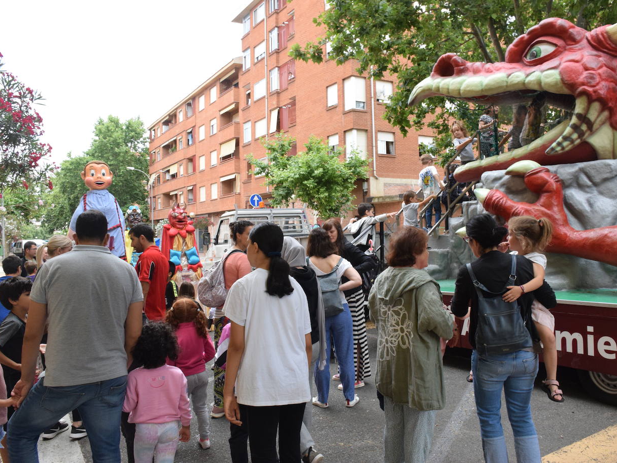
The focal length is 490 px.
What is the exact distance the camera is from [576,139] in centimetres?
529

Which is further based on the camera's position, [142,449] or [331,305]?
[331,305]

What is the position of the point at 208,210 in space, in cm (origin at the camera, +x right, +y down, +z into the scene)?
(-770, -162, 3819)

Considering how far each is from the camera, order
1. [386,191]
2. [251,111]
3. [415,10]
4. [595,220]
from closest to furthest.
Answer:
[595,220] < [415,10] < [386,191] < [251,111]

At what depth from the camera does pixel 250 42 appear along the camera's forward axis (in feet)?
107

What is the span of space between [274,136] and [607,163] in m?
24.6

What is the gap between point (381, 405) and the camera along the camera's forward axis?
10.2 feet

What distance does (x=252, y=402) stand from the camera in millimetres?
2517

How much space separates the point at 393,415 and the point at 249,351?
3.37 feet

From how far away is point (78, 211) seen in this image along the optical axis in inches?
192

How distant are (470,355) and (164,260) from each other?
4.09m

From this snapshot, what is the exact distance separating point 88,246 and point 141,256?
2.17 metres

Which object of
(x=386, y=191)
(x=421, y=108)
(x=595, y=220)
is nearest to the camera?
(x=595, y=220)

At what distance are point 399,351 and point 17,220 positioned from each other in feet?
132

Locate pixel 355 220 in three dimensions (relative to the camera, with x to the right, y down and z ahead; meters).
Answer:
(0.82, -0.20, 8.55)

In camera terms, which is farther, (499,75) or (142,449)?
(499,75)

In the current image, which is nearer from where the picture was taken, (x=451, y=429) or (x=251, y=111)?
(x=451, y=429)

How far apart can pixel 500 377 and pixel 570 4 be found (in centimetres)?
915

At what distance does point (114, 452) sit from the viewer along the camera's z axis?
2614 mm

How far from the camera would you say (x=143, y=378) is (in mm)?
2829

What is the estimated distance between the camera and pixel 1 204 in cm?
2670

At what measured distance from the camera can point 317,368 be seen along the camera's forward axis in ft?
13.6

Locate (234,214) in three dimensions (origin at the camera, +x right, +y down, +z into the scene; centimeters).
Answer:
(-184, -42, 1230)
